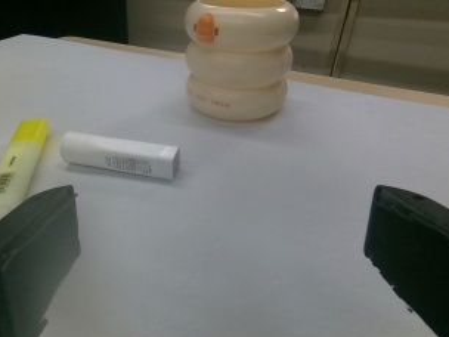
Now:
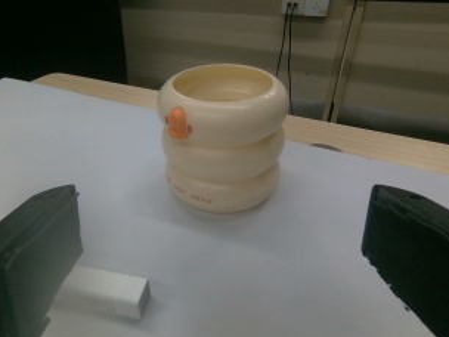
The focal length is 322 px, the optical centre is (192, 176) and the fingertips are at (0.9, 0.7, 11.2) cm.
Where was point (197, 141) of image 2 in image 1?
[220, 46]
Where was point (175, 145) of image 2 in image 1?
[200, 53]
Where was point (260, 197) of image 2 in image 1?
[271, 108]
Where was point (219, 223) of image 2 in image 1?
[235, 129]
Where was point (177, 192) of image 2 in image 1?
[198, 102]
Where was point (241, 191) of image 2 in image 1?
[256, 98]
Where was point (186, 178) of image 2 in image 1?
[207, 86]
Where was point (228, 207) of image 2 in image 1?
[243, 114]
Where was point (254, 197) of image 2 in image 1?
[266, 106]
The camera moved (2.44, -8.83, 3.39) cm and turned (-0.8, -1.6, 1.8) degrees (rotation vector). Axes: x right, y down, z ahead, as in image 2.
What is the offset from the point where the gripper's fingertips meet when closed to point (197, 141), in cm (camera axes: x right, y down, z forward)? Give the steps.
Same point in image 1: (220, 46)
Lens distortion: small
Without the rotation = (220, 46) rotated by (0.8, 1.6, -1.8) degrees = (225, 39)
Shift in y = 39 - 141 = -102 px
Pixels from centre = 39 - 176 = -137 px
Depth = (focal length · move down - pixels from centre · move ahead) / shift = (322 · (-8.83) - (-137) · 3.39) / (-102) = (-2843.26 - (-464.43)) / (-102) = -2378.83 / (-102) = 23.3 cm
Right of the camera = (x - centre x) · depth / focal length = (197 - 192) · 23.3 / 322 = 0.4 cm
Down from the camera = (y - centre y) · depth / focal length = (141 - 176) · 23.3 / 322 = -2.5 cm
From the fingertips = (right, down, depth) - fingertips = (0.4, -2.5, 23.3) - (0.9, 0.7, 11.2) = (-0.5, -3.2, 12.1) cm
If I closed now, would that point be between the fingertips? no
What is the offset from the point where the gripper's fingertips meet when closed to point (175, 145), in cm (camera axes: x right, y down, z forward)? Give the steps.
Same point in image 1: (200, 53)
Lens distortion: small
Without the rotation = (200, 53) rotated by (0.8, 1.6, -1.8) degrees = (205, 47)
Shift in y = 47 - 145 = -98 px
Pixels from centre = 47 - 176 = -129 px
Depth = (focal length · move down - pixels from centre · move ahead) / shift = (322 · (-8.83) - (-129) · 3.39) / (-98) = (-2843.26 - (-437.31)) / (-98) = -2405.95 / (-98) = 24.6 cm
Right of the camera = (x - centre x) · depth / focal length = (175 - 192) · 24.6 / 322 = -1.3 cm
Down from the camera = (y - centre y) · depth / focal length = (145 - 176) · 24.6 / 322 = -2.4 cm
From the fingertips = (right, down, depth) - fingertips = (-1.3, -2.4, 24.6) - (0.9, 0.7, 11.2) = (-2.2, -3.1, 13.4) cm
If I closed now, would that point be between the fingertips? no
